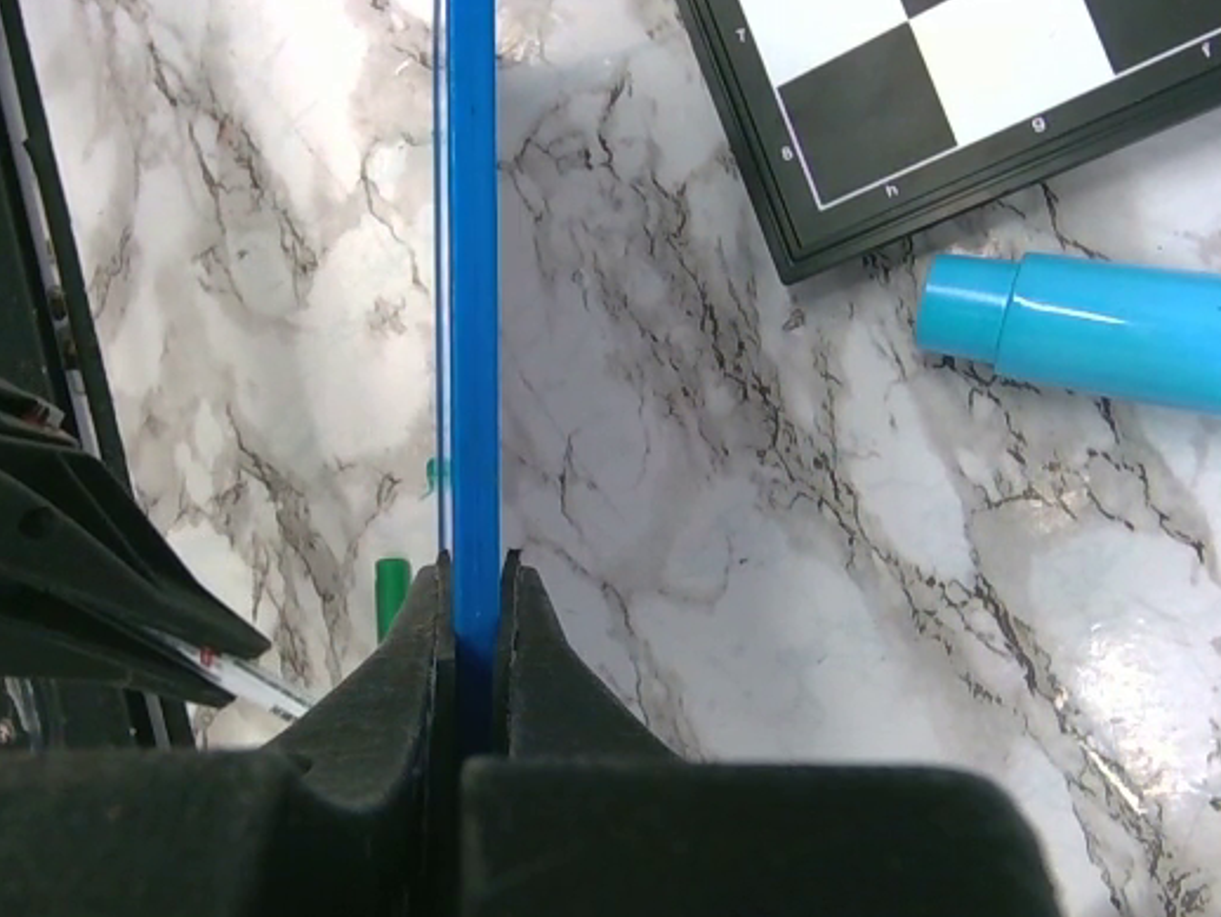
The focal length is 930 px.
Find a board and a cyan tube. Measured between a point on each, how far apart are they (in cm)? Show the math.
Board: pixel (915, 55), depth ≈ 23.3 cm
Cyan tube: pixel (1172, 338), depth ≈ 20.6 cm
Gap across the image ≈ 8.9 cm
Depth gap = 23.3 - 20.6 = 2.7 cm
Distance = sqrt(gap across the image^2 + depth gap^2) = sqrt(8.9^2 + 2.7^2) = 9.3 cm
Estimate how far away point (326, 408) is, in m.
0.34
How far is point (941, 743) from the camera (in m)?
0.26
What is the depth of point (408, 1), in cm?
31.9
